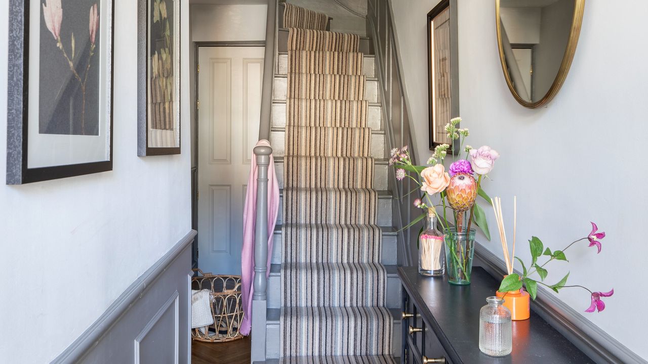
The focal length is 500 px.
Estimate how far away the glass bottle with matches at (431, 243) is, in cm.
169.5
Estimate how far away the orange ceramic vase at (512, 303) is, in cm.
130.9
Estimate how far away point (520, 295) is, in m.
1.313
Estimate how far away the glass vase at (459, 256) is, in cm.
158.5
